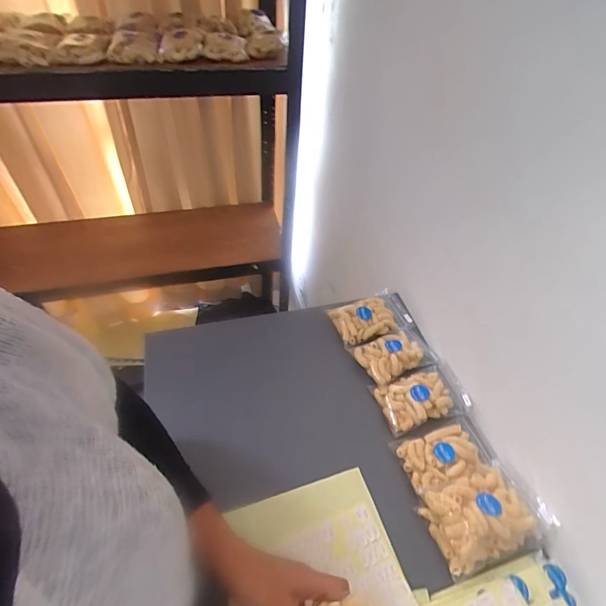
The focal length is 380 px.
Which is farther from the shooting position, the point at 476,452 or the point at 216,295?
the point at 216,295

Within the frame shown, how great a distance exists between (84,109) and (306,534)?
0.952 metres

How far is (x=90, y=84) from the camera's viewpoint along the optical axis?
65.7 cm

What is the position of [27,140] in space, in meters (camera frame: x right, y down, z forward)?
(-0.656, -0.388, 0.904)

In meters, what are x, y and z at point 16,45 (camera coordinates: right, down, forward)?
(-0.463, -0.416, 0.612)

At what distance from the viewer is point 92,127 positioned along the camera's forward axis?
2.939 ft

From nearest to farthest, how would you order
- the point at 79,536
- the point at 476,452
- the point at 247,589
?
1. the point at 79,536
2. the point at 247,589
3. the point at 476,452

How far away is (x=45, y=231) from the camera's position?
43.29 inches

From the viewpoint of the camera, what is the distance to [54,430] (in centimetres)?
23.6

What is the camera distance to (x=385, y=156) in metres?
1.237

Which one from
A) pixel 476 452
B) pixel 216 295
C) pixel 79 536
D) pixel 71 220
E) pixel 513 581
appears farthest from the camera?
pixel 216 295

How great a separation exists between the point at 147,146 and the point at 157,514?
0.908m

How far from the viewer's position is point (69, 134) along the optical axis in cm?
89.7

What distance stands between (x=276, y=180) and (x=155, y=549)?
3.174 feet

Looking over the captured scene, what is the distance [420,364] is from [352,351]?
0.117 m

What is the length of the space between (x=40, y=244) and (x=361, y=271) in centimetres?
113.9

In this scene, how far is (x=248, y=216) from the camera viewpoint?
1.199 metres

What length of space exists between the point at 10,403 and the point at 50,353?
5.0cm

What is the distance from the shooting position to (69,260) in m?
1.134

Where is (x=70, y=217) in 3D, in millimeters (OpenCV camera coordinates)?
(-670, -245, 1091)

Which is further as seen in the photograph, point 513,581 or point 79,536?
point 513,581

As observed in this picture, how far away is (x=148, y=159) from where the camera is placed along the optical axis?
981 mm

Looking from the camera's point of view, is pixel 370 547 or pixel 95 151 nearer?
pixel 370 547
